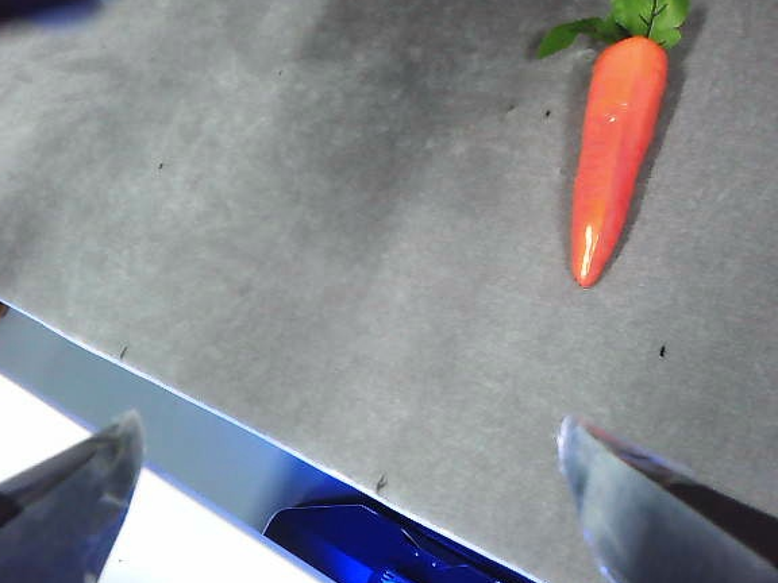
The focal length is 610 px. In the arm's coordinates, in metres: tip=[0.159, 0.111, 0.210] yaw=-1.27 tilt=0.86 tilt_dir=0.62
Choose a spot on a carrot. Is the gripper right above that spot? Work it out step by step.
Carrot: at (613, 150)
Where the gripper would land: (488, 530)
Gap right in the picture ≈ 0.087 m
Gap up in the picture ≈ 0.188 m
Picture right, in the arm's axes = (cos(yaw), sin(yaw)) = (cos(-1.27), sin(-1.27)) = (0.296, -0.955)
Picture up, in the arm's axes = (-sin(yaw), cos(yaw)) = (0.955, 0.296)
Move = gap right * picture right + gap up * picture up = 0.087 * (0.296, -0.955) + 0.188 * (0.955, 0.296) = (0.205, -0.027) m
Goal = tip + move = (0.159, 0.111) + (0.205, -0.027) = (0.364, 0.084) m
Distance to move = sqrt(0.205^2 + (-0.027)^2) = 0.207 m
Lined up (within 0.02 m)? 0.207 >= 0.02, so no
